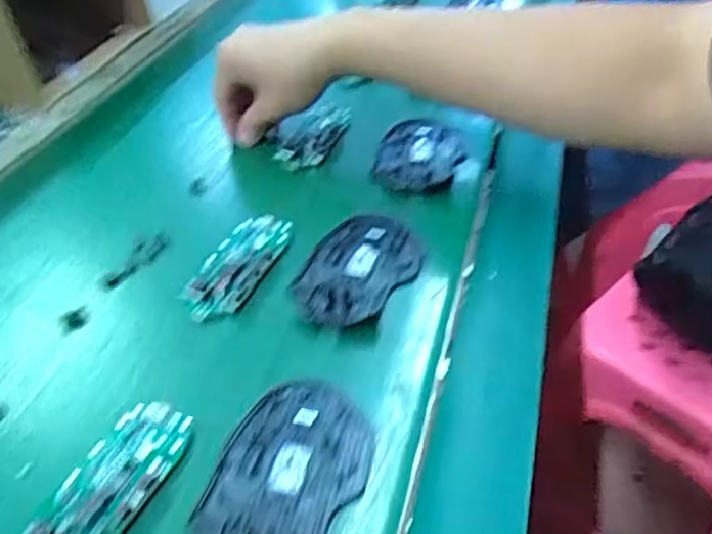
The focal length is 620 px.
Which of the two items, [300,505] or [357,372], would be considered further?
[357,372]

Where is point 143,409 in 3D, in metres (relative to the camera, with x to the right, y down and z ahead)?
(-0.116, 0.078, 0.342)

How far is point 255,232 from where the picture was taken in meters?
0.455

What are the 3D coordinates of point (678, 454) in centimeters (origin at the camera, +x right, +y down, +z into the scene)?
(35.3, 20.5, 68.2)

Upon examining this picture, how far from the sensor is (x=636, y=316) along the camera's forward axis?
0.751 metres

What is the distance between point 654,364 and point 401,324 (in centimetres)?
45.3

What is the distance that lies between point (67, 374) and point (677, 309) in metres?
0.674

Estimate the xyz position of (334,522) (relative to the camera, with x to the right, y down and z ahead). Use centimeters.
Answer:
(-1.0, 11.8, 29.0)

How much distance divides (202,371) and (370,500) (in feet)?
0.421

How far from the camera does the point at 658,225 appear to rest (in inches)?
41.15

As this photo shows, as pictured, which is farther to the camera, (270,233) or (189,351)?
(270,233)

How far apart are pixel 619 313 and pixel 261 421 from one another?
56.2 cm

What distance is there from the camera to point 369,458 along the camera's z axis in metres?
0.314

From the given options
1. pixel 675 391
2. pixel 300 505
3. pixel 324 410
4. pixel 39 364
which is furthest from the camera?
pixel 675 391

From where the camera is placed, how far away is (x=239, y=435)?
32.7 centimetres

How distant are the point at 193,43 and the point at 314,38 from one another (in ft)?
1.119

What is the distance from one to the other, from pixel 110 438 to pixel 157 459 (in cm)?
3.2

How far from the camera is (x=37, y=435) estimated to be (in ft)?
1.109

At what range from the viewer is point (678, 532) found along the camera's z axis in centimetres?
106.6

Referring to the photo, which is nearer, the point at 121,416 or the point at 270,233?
the point at 121,416

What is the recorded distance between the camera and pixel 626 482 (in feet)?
3.618

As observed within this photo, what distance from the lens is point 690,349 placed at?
717 millimetres

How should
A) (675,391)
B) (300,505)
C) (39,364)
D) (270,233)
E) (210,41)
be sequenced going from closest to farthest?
(300,505), (39,364), (270,233), (675,391), (210,41)
